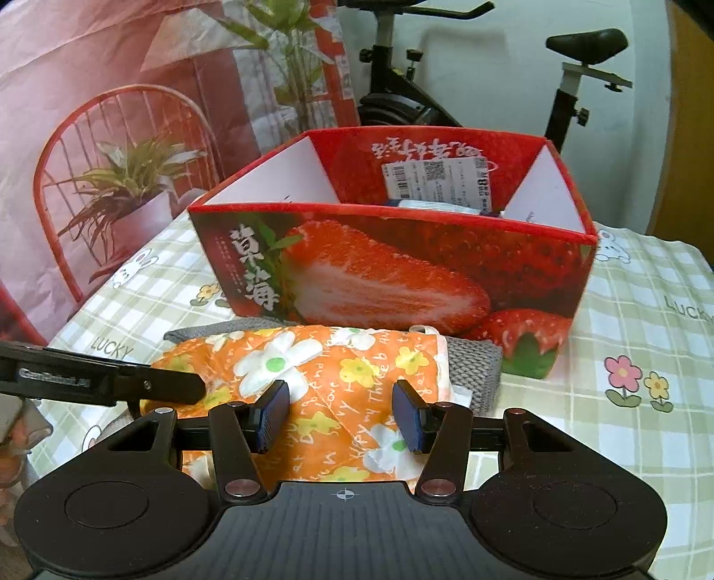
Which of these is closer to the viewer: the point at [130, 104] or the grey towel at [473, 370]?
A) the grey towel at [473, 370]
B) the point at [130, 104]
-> A) the grey towel at [473, 370]
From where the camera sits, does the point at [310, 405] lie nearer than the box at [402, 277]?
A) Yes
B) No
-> A) Yes
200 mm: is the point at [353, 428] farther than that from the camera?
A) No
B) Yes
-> A) No
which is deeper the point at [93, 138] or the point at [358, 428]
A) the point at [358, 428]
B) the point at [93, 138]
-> B) the point at [93, 138]
